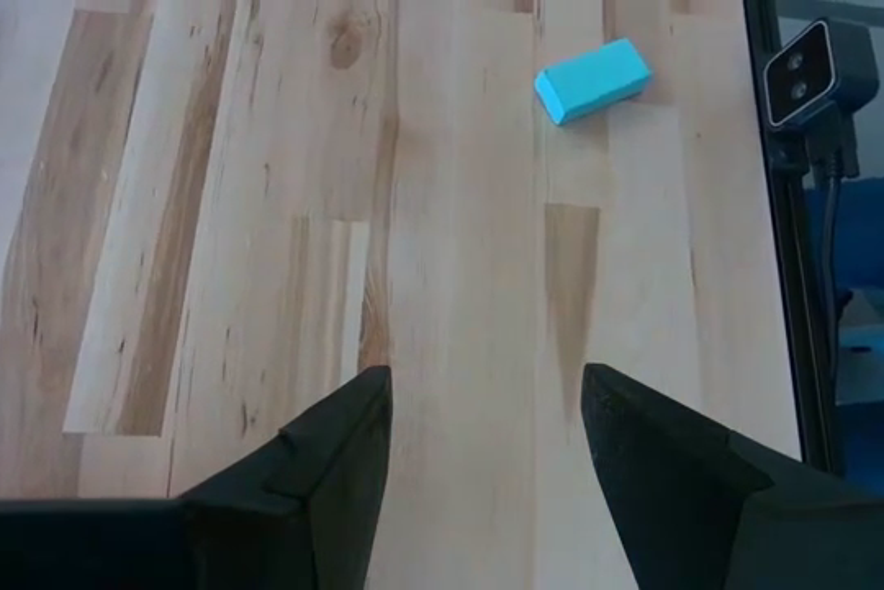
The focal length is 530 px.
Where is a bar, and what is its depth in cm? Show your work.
Pixel: (590, 79)
Opposite edges: (541, 101), (644, 60)
Apparent size = sqrt((644 - 541)**2 + (101 - 60)**2) = 111 px
Physical size ~ 6.6 cm
Depth = focal length * physical size / apparent size = 530 * 6.6 / 111 = 31.5 cm
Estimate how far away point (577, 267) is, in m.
0.286
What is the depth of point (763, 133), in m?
0.319
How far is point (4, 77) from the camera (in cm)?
28.5
